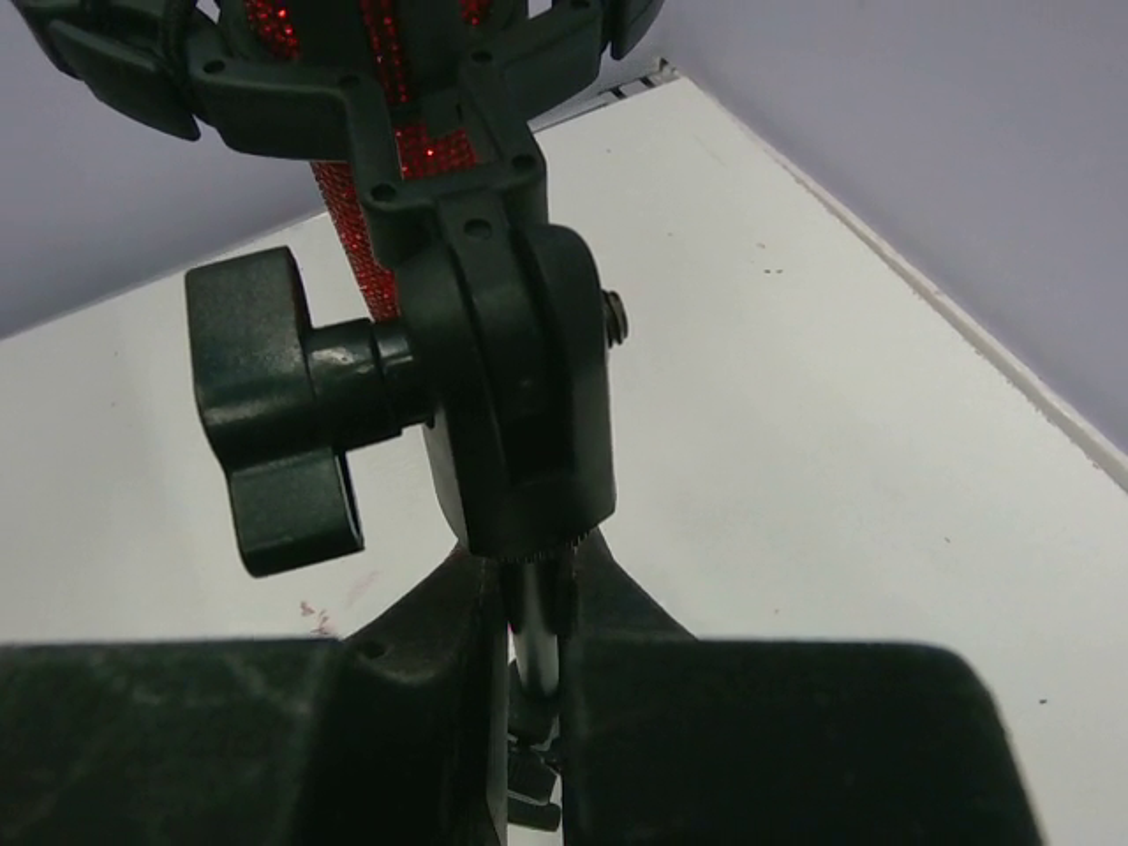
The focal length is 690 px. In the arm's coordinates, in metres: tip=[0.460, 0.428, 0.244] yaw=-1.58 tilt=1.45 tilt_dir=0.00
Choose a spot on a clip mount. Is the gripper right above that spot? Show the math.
Clip mount: at (441, 106)
Where the gripper would land: (540, 518)
Gap right in the picture ≈ -0.015 m
Gap up in the picture ≈ 0.063 m
Picture right, in the arm's axes = (cos(yaw), sin(yaw)) = (cos(-1.58), sin(-1.58)) = (-0.009, -1.000)
Picture up, in the arm's axes = (-sin(yaw), cos(yaw)) = (1.000, -0.009)
Move = gap right × picture right + gap up × picture up = -0.015 × (-0.009, -1.000) + 0.063 × (1.000, -0.009) = (0.063, 0.014) m
New position = tip + move = (0.460, 0.428) + (0.063, 0.014) = (0.523, 0.442) m
Distance to move = √(0.063² + 0.014²) = 0.065 m
Lined up (within 0.02 m)? 0.065 ≥ 0.02, so no
